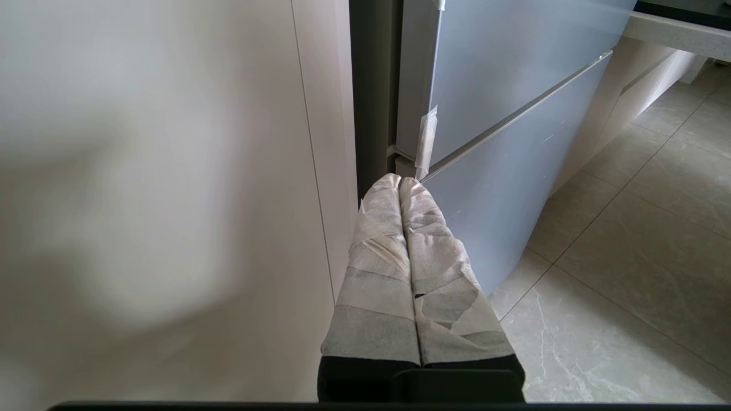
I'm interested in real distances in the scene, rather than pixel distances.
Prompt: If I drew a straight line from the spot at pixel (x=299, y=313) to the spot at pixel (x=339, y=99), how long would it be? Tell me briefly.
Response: The distance is about 36 centimeters.

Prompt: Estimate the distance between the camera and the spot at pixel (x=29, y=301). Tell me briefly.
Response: Estimated at 31 centimeters.

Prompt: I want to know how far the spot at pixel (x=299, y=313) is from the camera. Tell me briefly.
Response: 62 centimeters, roughly.

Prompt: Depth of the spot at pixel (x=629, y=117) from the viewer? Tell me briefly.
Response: The camera is 172 centimeters from the spot at pixel (x=629, y=117).

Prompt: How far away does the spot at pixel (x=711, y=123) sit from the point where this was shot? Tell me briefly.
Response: That's 184 centimeters.

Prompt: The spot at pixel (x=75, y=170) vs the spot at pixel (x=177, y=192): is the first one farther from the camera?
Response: No

